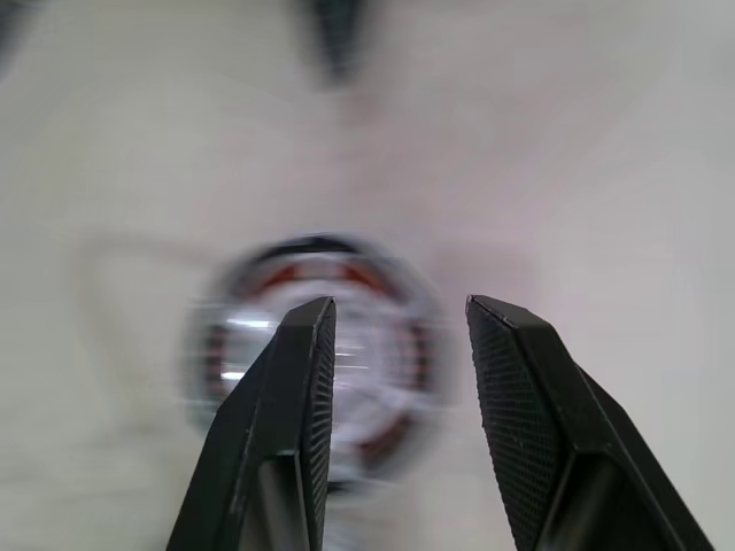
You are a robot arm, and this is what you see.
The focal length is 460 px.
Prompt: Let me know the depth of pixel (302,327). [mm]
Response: About 78mm.

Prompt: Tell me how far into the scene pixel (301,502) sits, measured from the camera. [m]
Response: Looks like 0.063m.

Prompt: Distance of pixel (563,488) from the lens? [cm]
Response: About 6.0cm from the camera.

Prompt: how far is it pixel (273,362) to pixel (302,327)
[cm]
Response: Estimated: 0.9cm.

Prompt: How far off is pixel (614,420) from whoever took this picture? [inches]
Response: The camera is 2.5in from pixel (614,420).

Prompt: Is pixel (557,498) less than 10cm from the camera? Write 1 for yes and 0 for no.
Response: 1

